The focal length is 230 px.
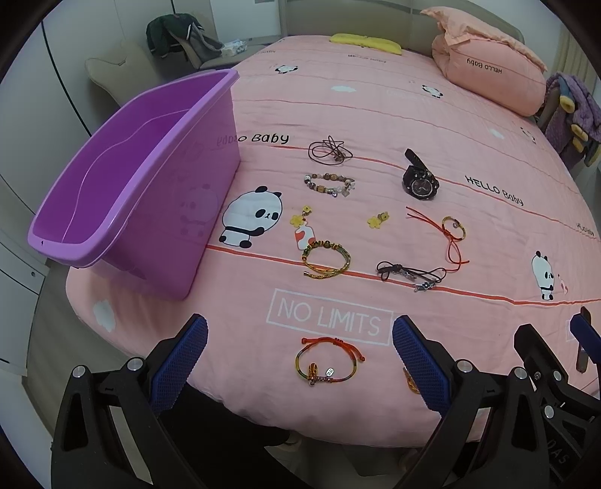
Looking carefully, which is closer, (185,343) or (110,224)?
(185,343)

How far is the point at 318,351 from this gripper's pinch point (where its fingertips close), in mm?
147

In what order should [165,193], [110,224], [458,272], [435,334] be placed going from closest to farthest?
[110,224] < [165,193] < [435,334] < [458,272]

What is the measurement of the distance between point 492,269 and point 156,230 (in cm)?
46.6

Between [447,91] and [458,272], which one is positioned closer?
[458,272]

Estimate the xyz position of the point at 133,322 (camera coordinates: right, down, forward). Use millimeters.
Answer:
(-259, 109, 274)

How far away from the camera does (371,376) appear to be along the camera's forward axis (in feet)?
0.764

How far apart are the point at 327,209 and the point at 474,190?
329mm

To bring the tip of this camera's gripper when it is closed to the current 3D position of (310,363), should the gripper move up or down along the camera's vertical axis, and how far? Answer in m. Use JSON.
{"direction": "down", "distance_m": 0.095}

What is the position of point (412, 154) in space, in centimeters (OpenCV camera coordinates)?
(23.1, -20.1, 40.6)

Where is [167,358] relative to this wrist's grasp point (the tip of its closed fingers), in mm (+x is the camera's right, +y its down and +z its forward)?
(-50, 5, -62)

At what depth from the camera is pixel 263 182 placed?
38.2cm

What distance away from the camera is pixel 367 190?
1.204 feet

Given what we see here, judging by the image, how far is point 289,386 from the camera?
235 mm

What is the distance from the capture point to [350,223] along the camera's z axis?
1.095 feet

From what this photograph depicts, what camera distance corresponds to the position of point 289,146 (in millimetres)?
429

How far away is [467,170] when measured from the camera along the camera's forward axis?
39.9cm

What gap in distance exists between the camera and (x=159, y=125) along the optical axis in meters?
0.358

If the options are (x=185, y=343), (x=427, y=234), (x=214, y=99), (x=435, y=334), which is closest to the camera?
(x=185, y=343)

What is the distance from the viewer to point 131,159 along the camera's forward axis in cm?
33.3

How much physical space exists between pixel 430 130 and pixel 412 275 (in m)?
0.438

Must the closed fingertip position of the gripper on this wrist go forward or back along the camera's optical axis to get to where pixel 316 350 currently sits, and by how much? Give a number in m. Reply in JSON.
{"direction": "forward", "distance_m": 0.121}

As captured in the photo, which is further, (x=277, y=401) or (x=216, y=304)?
(x=216, y=304)

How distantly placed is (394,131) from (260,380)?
22.26 inches

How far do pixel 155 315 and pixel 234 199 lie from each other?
0.223m

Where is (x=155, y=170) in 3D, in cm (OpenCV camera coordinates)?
(-12.4, -7.0, 15.9)

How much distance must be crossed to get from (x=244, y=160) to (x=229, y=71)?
184 mm
